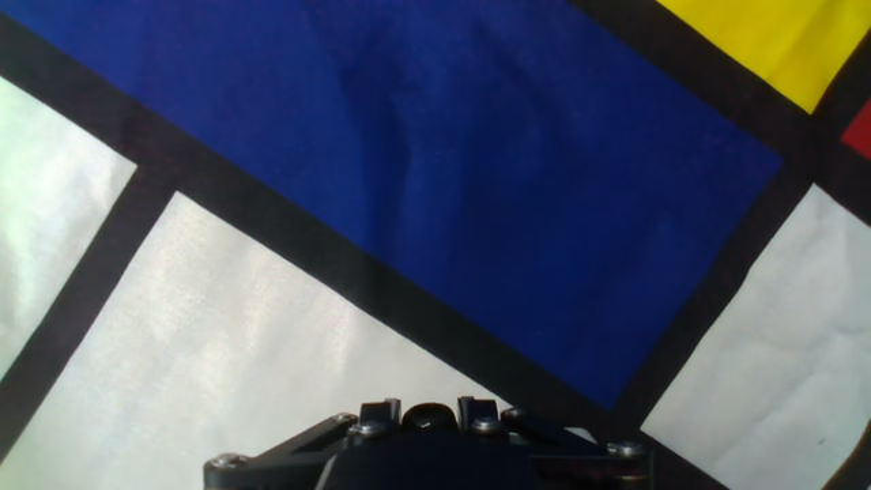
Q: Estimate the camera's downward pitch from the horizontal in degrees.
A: 83°
